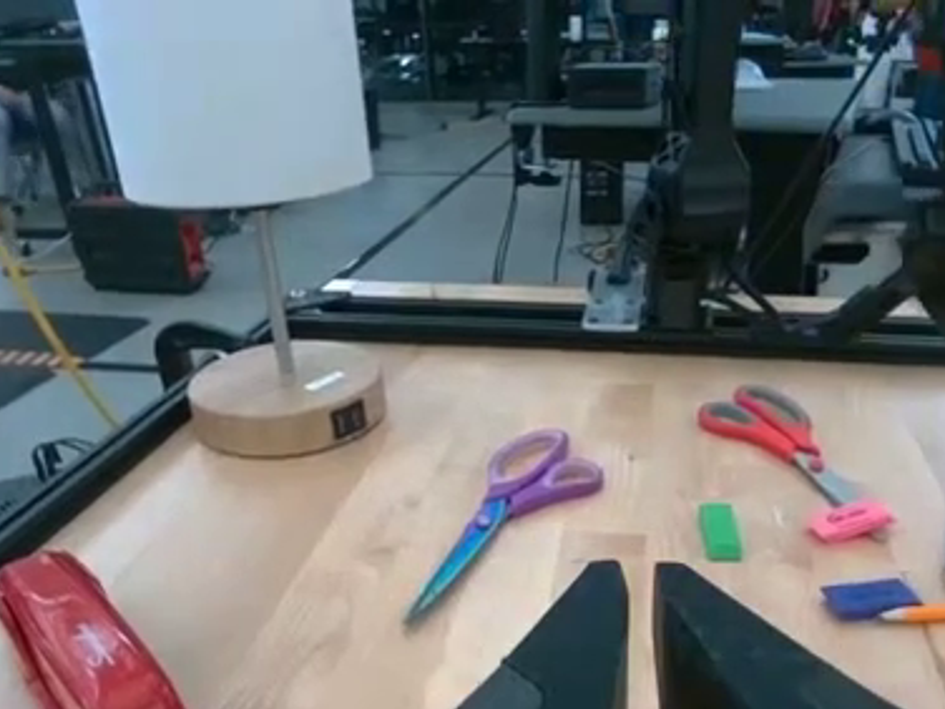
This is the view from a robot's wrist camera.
<question>Is the end effector positioned to the right of the green eraser at column 720, row 526?</question>
<answer>No.</answer>
<question>is the purple-teal scissors right of your jaws?</question>
<answer>No.</answer>
<question>If only the gripper can move, must it move right to line up with the blue eraser at column 858, row 599?</question>
<answer>Yes.</answer>
<question>Along the image's horizontal axis, which side of the jaws does the pink eraser at column 853, row 519 fall on?</question>
<answer>Right.</answer>
